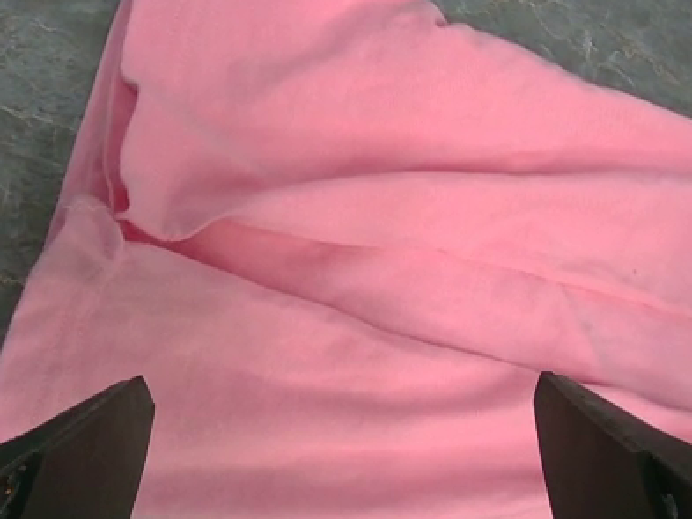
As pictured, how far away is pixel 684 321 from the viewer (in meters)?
0.375

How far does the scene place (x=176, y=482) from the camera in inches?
9.53

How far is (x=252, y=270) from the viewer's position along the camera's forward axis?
0.847ft

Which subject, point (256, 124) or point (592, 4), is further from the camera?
point (592, 4)

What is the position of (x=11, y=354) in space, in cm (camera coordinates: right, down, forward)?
(-10.7, 3.1, 21.8)

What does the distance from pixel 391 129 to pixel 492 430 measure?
13.4 centimetres

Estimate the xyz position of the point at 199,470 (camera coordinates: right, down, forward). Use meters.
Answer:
(-0.053, 0.077, 0.245)

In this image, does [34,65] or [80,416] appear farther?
[34,65]

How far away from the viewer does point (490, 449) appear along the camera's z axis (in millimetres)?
295

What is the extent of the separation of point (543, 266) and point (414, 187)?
0.084 metres

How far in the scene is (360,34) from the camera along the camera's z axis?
277 millimetres

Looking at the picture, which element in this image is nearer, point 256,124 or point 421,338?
point 256,124

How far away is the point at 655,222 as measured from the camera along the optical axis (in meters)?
0.353

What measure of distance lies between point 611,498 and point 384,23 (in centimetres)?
22.2

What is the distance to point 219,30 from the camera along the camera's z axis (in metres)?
0.257

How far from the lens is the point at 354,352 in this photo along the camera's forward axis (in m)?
0.266

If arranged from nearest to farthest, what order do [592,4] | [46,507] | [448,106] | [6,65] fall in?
[46,507] → [6,65] → [448,106] → [592,4]

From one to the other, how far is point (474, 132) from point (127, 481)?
0.217 meters

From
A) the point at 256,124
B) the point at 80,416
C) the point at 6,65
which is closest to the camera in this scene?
the point at 80,416

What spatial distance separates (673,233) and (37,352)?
0.309 metres

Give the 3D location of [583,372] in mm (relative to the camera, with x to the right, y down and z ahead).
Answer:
(117, 56, 337)

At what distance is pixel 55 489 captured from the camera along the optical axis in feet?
0.328

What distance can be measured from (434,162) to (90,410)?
0.667 feet
